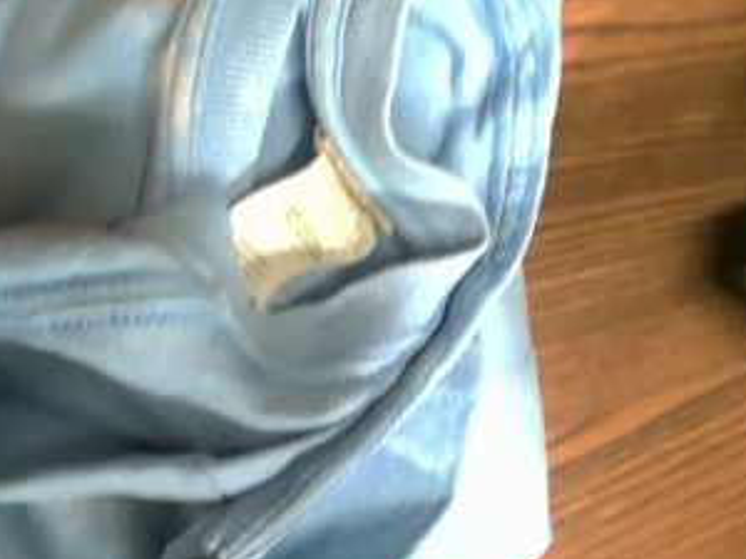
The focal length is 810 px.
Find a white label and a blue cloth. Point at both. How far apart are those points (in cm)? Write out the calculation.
White label: pixel (307, 224), depth ≈ 18.3 cm
Blue cloth: pixel (31, 448), depth ≈ 16.3 cm
Gap across the image ≈ 7.2 cm
Depth gap = 18.3 - 16.3 = 2.0 cm
Distance = √(gap across the image² + depth gap²) = √(7.2² + 2.0²) = 7.5 cm
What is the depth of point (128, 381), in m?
0.165
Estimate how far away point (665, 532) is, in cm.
31.8
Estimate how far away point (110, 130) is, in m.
0.167
